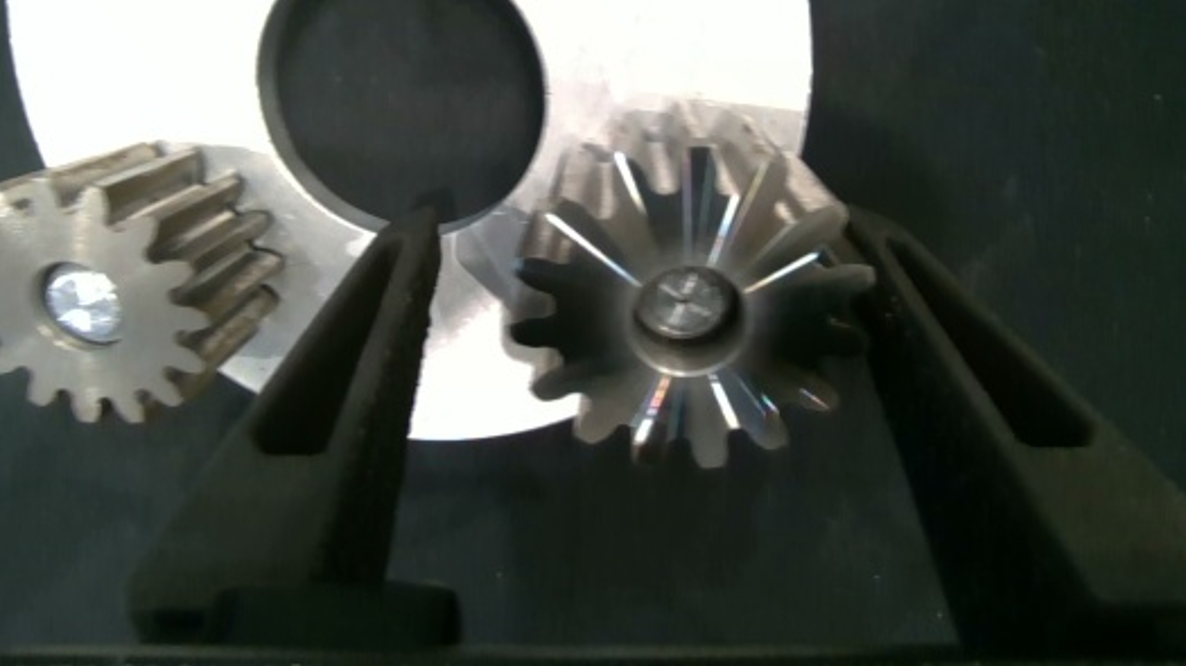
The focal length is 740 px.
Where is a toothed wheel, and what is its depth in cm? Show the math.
Location: (116, 281)
Opposite edges: (82, 162), (151, 405)
Span in pixels = sqrt((151 - 82)^2 + (405 - 162)^2) = 253 px
Actual span: about 4.0 cm
Depth = focal length * actual span / span in pixels = 740 * 4.0 / 253 = 11.7 cm
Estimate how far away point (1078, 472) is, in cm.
7.4
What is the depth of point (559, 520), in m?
0.16
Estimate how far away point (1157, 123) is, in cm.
12.6
